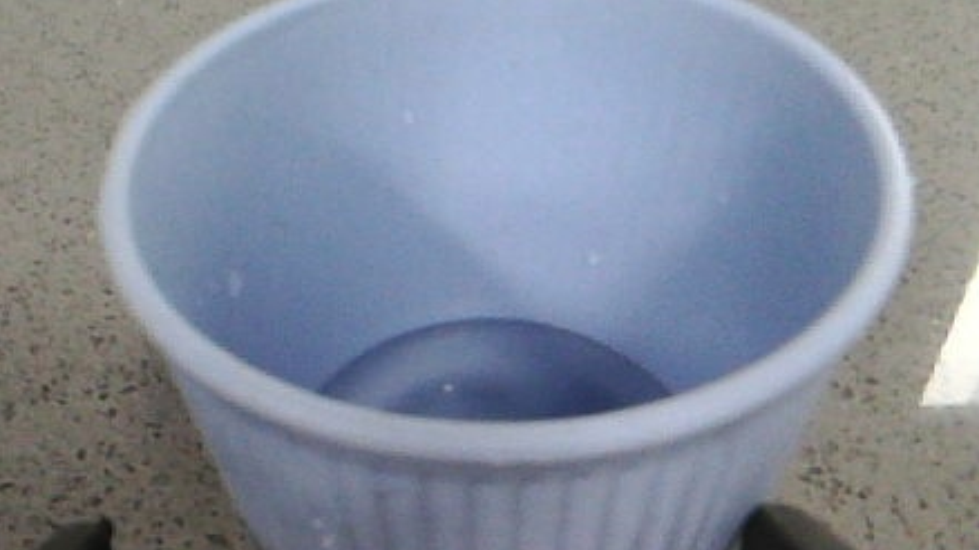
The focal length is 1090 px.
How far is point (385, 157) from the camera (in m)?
0.143
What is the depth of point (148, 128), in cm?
11.1
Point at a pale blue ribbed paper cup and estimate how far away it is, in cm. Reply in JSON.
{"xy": [609, 153], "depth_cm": 14.3}
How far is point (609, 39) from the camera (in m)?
0.134
